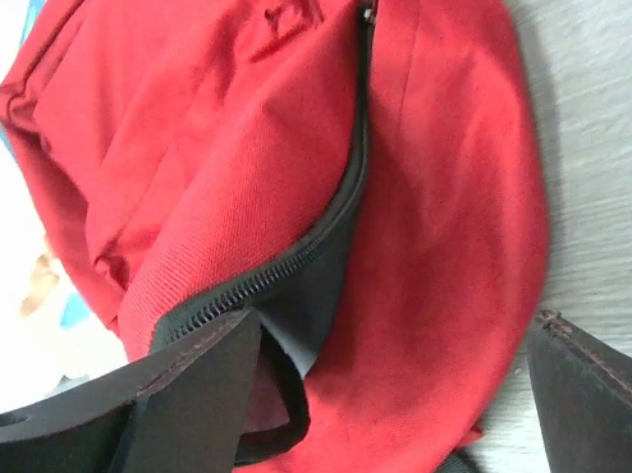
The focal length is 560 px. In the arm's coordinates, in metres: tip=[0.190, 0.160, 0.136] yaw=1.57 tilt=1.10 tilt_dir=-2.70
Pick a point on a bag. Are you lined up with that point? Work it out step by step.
Bag: at (265, 108)
Going straight down, the gripper lands at: (572, 310)
Offset right in the picture ~ -0.075 m
Offset up in the picture ~ 0.079 m
Picture right, in the arm's axes = (cos(yaw), sin(yaw)) = (cos(1.57), sin(1.57)) = (0.001, 1.000)
Picture up, in the arm's axes = (-sin(yaw), cos(yaw)) = (-1.000, 0.001)
Move = offset right * picture right + offset up * picture up = -0.075 * (0.001, 1.000) + 0.079 * (-1.000, 0.001) = (-0.079, -0.075) m
Goal = tip + move = (0.190, 0.160) + (-0.079, -0.075) = (0.111, 0.085) m
Distance to move = sqrt((-0.079)**2 + (-0.075)**2) = 0.109 m
Lined up (within 0.02 m)? 0.109 >= 0.02, so no
